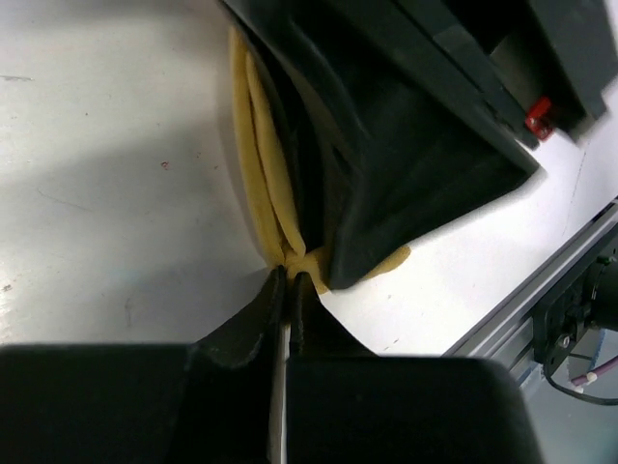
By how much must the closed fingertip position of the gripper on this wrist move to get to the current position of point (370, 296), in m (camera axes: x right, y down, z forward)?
(0.037, 0.013, 0.040)

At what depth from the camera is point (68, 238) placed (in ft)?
0.361

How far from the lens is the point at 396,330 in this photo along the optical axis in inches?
8.07

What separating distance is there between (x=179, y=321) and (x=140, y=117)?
6.9cm

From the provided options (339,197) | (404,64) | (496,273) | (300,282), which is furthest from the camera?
(496,273)

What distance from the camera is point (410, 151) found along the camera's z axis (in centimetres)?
9.8

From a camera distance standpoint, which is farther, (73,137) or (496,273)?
(496,273)

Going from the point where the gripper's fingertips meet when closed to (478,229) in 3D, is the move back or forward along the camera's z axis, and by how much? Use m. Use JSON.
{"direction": "forward", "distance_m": 0.092}

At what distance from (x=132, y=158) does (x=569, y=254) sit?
0.364 meters

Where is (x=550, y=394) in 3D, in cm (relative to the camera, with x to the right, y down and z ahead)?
(22.2, 14.7, 34.2)

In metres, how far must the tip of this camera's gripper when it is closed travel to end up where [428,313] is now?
0.108

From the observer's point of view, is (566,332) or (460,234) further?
(566,332)

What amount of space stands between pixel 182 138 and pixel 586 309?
1.221 feet

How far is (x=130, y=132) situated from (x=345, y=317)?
0.120 meters

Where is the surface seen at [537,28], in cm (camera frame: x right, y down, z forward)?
(3.9, -3.5, 6.4)

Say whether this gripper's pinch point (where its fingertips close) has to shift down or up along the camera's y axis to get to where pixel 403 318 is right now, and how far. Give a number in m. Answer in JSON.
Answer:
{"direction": "down", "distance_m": 0.028}

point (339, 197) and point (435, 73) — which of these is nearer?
point (435, 73)

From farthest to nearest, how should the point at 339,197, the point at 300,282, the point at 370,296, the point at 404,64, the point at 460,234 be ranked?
1. the point at 460,234
2. the point at 370,296
3. the point at 300,282
4. the point at 339,197
5. the point at 404,64

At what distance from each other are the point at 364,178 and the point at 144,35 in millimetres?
82

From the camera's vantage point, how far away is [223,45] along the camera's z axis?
129mm

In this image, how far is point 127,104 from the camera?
0.115m

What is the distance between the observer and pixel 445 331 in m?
0.234

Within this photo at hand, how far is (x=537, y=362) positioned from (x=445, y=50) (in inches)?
13.22

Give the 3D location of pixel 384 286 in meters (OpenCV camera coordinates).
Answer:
(0.040, 0.027, 0.194)

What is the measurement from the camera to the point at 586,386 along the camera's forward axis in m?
0.394

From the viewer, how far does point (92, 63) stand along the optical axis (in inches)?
4.24

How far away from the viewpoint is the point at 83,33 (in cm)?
10.6
